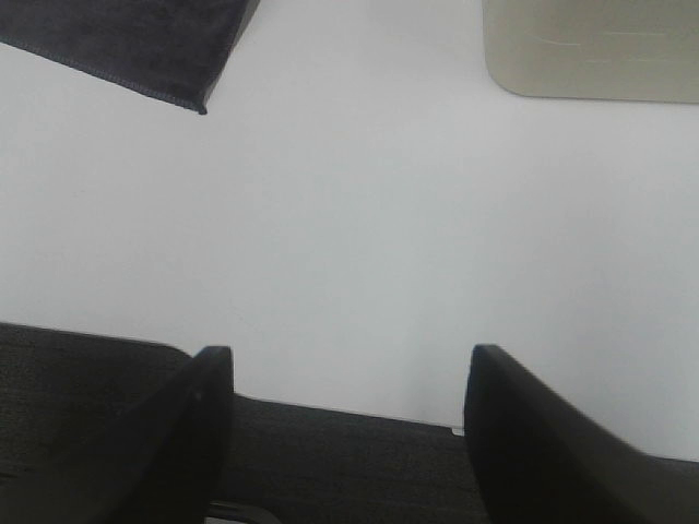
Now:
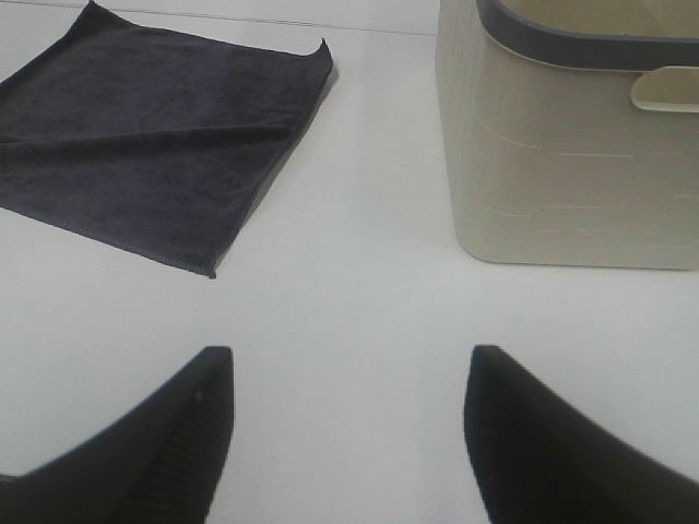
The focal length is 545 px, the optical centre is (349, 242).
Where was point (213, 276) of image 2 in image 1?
[203, 112]
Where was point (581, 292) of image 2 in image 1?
[624, 132]
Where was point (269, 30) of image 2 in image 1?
out of view
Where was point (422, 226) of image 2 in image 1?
[445, 49]
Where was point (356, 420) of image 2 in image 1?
[362, 277]
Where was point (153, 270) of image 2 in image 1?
[134, 103]
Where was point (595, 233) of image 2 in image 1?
[655, 64]
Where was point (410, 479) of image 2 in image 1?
[415, 336]
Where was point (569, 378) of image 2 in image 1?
[595, 233]
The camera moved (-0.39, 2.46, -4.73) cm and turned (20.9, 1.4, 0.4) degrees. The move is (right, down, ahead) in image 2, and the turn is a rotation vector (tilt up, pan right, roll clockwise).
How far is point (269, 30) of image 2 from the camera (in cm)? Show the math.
Match in image 1: out of view, so can't triangulate
Estimated depth ≈ 68.9 cm
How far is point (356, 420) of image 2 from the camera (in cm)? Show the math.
Match in image 1: (362, 277)
Lens distortion: small
Without the rotation = (362, 277) rotated by (-20.9, -1.4, -0.4) degrees = (350, 491)
Disparity in y = 491 - 420 = 71 px
Pixels from centre = 491 - 242 = 249 px
Depth = (focal length × move down - pixels from centre × move ahead) / disparity = (545 × 2.46 - 249 × (-4.73)) / 71 = (1340.7 - (-1177.77)) / 71 = 2518.47 / 71 = 35.5 cm
